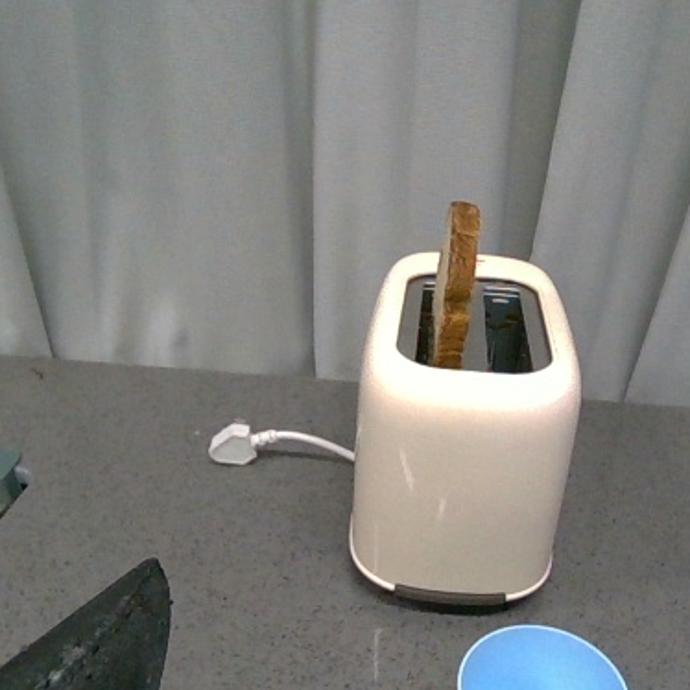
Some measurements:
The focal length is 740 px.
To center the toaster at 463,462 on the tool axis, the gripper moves 0.02 meters right and 0.14 meters down.
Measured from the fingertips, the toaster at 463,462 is 0.31 meters away.
